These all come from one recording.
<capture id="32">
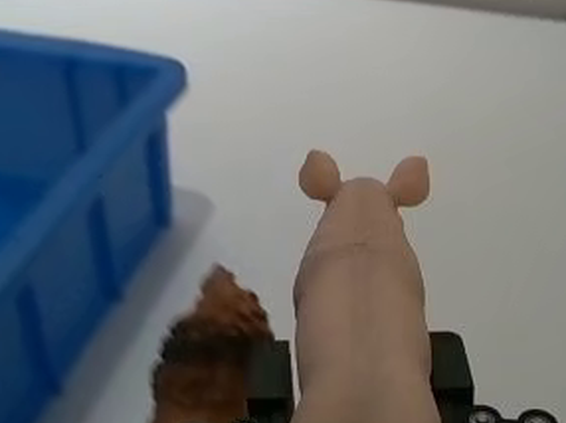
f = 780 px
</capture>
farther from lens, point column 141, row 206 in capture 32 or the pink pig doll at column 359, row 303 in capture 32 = point column 141, row 206 in capture 32
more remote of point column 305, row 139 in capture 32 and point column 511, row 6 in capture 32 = point column 511, row 6 in capture 32
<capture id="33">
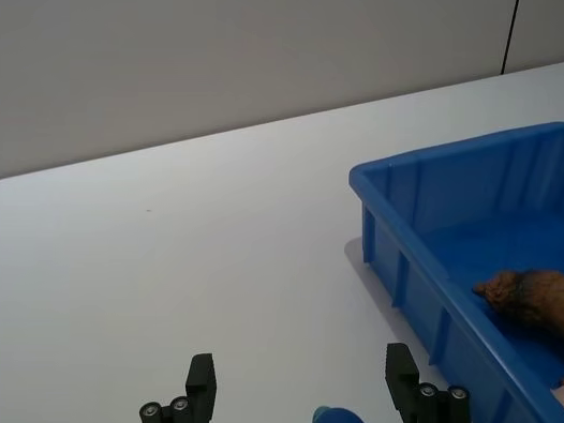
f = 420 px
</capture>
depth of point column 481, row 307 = 26 cm
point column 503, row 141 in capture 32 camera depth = 40 cm
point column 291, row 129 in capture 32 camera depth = 41 cm
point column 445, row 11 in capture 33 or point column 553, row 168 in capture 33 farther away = point column 445, row 11 in capture 33
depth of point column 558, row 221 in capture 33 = 33 cm
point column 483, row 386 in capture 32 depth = 28 cm
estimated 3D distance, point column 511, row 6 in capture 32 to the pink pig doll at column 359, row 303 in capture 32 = 44 cm
